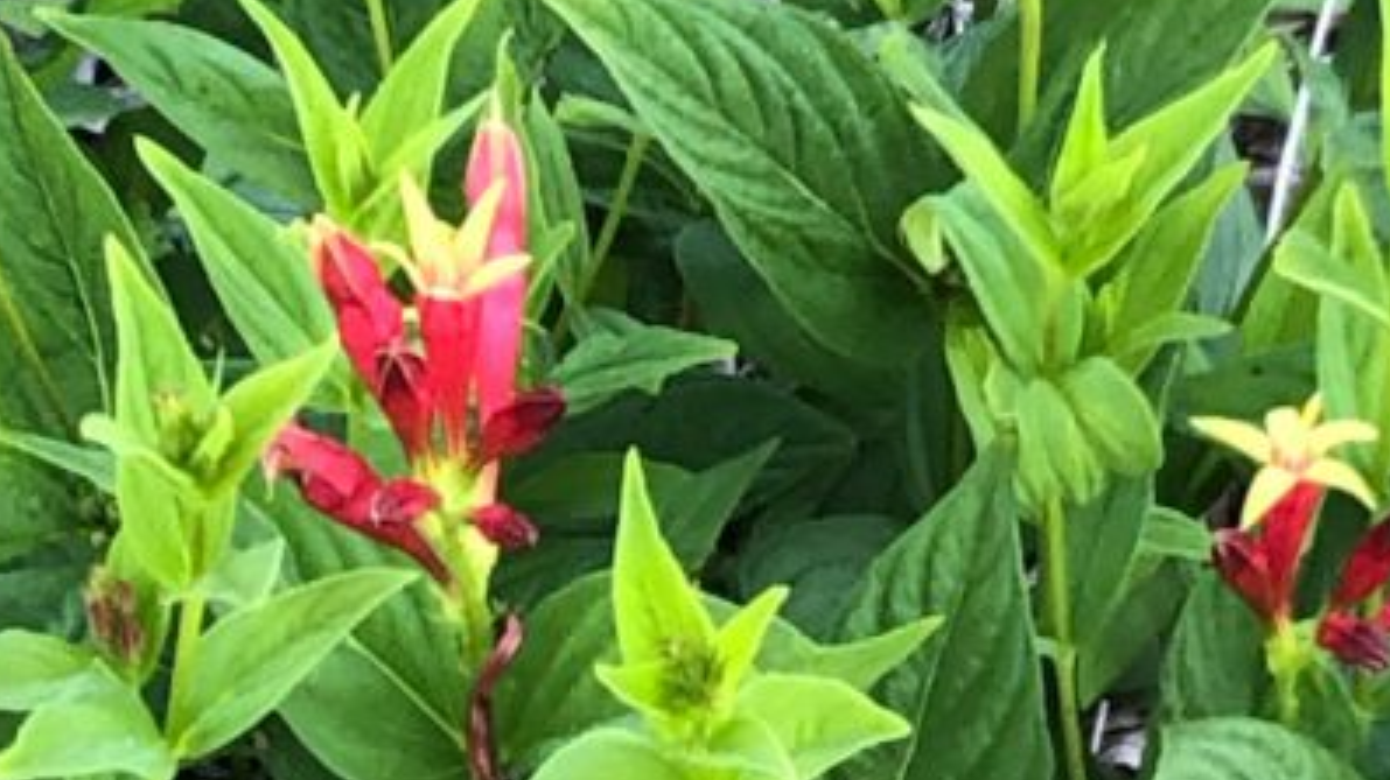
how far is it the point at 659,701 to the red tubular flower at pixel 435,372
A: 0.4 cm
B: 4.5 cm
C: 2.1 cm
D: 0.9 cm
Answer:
B: 4.5 cm
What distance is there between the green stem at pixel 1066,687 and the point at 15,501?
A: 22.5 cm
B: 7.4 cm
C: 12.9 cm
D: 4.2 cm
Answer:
C: 12.9 cm
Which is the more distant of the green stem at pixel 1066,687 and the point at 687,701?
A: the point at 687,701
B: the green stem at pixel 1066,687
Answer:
B: the green stem at pixel 1066,687
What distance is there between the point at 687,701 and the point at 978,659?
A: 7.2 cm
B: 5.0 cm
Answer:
A: 7.2 cm
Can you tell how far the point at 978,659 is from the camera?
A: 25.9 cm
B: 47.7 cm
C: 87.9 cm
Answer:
B: 47.7 cm
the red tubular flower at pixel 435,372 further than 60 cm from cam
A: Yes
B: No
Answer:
B: No
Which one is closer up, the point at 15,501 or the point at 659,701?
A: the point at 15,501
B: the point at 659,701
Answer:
B: the point at 659,701
